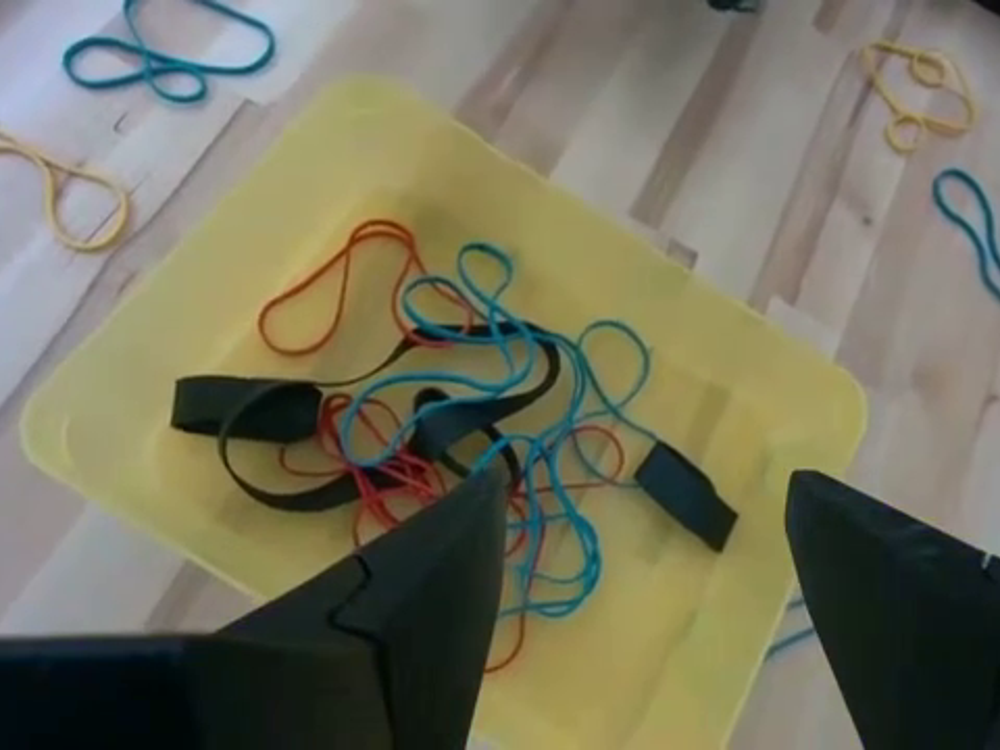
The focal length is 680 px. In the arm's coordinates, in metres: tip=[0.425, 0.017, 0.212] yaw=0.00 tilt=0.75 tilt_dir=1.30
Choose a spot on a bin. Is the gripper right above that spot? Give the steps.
Bin: at (169, 313)
Where the gripper would land: (503, 587)
Error right in the picture ~ -0.142 m
Error up in the picture ~ 0.100 m
Picture right, in the arm's axes = (cos(yaw), sin(yaw)) = (cos(0.00), sin(0.00)) = (1.000, 0.000)
Picture up, in the arm's axes = (-sin(yaw), cos(yaw)) = (0.000, 1.000)
Move = error right * picture right + error up * picture up = -0.142 * (1.000, 0.000) + 0.100 * (0.000, 1.000) = (-0.142, 0.100) m
Target = tip + move = (0.425, 0.017) + (-0.142, 0.100) = (0.283, 0.117) m
Distance to move = sqrt((-0.142)**2 + 0.100**2) = 0.174 m
Lined up (within 0.02 m)? 0.174 >= 0.02, so no
